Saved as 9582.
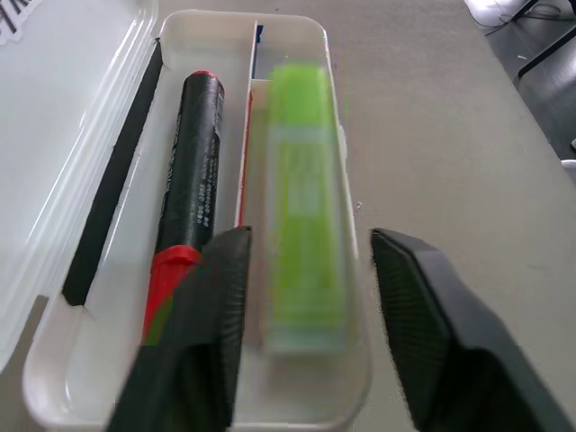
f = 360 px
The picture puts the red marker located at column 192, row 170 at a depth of thirteen centimetres.
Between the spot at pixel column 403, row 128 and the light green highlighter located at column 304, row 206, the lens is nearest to the light green highlighter located at column 304, row 206.
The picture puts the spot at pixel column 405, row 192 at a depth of fifteen centimetres.
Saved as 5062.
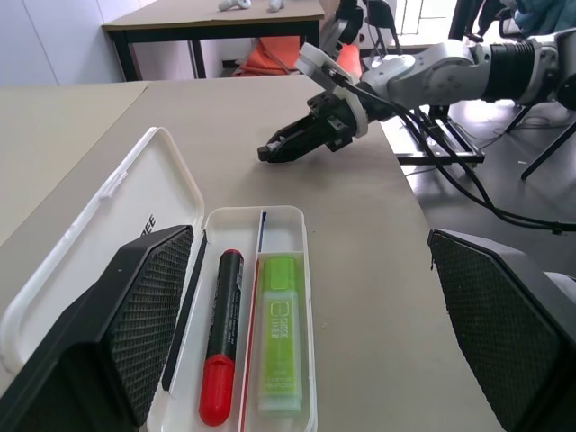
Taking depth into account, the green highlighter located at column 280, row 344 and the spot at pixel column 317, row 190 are nineteen centimetres apart.
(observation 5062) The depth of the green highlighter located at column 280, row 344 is twenty-one centimetres.
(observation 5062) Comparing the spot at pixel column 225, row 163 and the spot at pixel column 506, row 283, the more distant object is the spot at pixel column 225, row 163.
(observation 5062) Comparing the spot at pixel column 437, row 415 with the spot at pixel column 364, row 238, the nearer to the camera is the spot at pixel column 437, row 415.
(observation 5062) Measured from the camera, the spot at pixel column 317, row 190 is thirty-six centimetres away.
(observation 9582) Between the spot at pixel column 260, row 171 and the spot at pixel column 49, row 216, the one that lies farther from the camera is the spot at pixel column 260, row 171.
